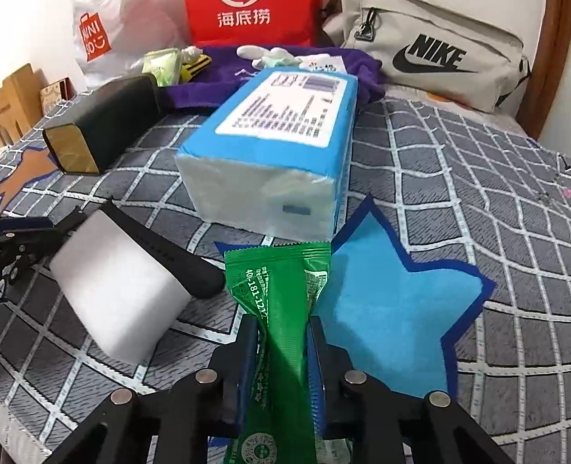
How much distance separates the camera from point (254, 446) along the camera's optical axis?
0.243 ft

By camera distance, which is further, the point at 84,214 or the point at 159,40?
the point at 159,40

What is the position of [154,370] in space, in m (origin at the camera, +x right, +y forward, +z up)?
(-0.065, 0.115, -0.068)

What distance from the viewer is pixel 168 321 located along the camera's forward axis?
119 mm

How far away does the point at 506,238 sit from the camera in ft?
0.543

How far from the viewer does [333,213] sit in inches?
5.58

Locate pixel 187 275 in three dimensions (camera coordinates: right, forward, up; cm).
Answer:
(-5.5, 14.6, -2.4)

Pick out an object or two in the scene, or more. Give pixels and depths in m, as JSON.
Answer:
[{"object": "blue tissue pack", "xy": [276, 158], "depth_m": 0.131}, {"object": "beige bag", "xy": [434, 45], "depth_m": 0.308}, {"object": "green packet", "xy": [276, 280], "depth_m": 0.125}]

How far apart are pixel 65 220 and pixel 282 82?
0.672 feet

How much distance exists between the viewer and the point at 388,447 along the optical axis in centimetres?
4.5

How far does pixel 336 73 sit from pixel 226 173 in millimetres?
150

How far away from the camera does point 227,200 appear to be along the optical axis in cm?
15.5

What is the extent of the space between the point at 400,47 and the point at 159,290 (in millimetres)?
443

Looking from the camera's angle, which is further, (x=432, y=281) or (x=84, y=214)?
(x=84, y=214)

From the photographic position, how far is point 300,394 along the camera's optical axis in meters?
0.090

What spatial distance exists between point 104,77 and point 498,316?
0.686 metres

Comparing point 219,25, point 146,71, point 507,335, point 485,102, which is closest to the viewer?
point 507,335

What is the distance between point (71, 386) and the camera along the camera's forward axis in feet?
0.334
